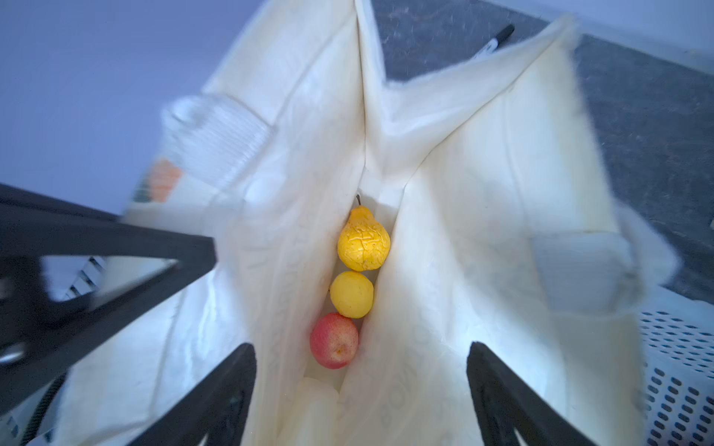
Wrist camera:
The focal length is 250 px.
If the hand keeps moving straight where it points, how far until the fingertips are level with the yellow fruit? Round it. 18 cm
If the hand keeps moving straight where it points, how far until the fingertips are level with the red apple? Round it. 14 cm
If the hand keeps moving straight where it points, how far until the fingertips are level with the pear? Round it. 20 cm
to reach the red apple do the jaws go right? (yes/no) no
